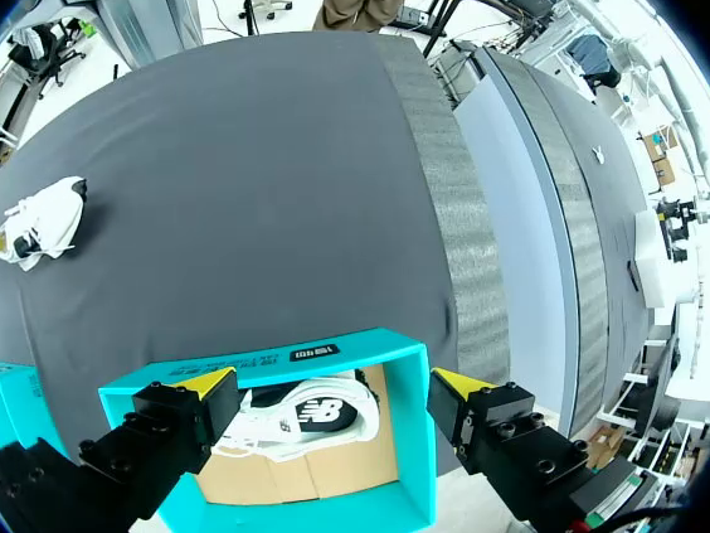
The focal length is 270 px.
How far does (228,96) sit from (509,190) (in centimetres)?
79.2

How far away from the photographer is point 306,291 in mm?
367

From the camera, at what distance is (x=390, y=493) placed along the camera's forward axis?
32.4 cm

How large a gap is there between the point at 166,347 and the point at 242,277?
0.539 ft

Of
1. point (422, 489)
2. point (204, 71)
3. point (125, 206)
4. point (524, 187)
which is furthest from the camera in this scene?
point (524, 187)

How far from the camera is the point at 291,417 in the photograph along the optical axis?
25.8cm

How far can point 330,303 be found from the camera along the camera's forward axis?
1.223 ft

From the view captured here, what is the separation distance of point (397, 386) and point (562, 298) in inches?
22.98

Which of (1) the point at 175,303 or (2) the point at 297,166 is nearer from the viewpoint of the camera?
(1) the point at 175,303

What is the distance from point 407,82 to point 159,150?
0.50 m

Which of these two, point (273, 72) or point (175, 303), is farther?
point (273, 72)

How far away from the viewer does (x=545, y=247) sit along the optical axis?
615 mm

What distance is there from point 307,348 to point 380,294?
136 millimetres

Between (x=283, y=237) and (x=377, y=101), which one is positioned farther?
(x=377, y=101)

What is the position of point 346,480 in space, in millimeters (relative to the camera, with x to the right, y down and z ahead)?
(-6, 356, 338)

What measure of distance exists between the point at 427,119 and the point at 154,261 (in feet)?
1.79

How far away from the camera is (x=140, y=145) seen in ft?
1.07

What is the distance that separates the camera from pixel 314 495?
323 millimetres

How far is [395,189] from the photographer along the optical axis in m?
0.42

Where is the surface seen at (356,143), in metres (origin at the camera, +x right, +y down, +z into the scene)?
(0.006, -0.206, 0.412)

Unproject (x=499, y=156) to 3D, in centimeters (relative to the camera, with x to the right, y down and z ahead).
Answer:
(46.8, -35.0, 71.4)

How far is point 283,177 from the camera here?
1.243ft

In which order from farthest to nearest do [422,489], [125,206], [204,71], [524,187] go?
[524,187] > [204,71] > [125,206] > [422,489]
